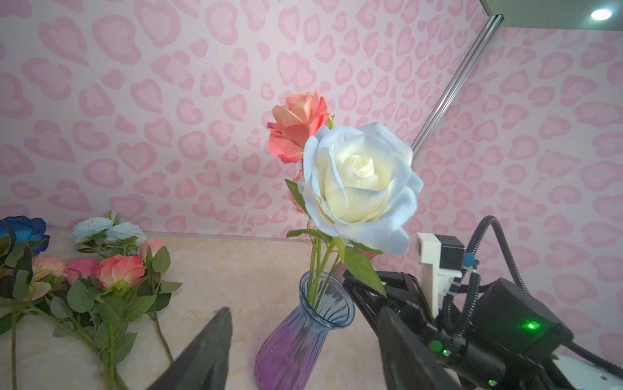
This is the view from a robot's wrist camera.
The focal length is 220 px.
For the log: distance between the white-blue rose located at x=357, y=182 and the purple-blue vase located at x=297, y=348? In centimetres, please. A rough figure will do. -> It's about 31 centimeters.
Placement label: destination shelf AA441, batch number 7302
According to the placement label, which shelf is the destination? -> Shelf AA441
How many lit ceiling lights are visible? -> Just one
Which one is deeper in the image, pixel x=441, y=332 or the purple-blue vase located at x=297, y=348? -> Probably the purple-blue vase located at x=297, y=348.
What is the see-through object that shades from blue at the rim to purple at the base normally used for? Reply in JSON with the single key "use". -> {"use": "holding flowers"}
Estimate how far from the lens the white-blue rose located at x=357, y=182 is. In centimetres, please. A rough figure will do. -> That's 15 centimeters.
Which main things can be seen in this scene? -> There are loose roses on a table, a vase with roses in it, a black robot arm and a heart-patterned wall.
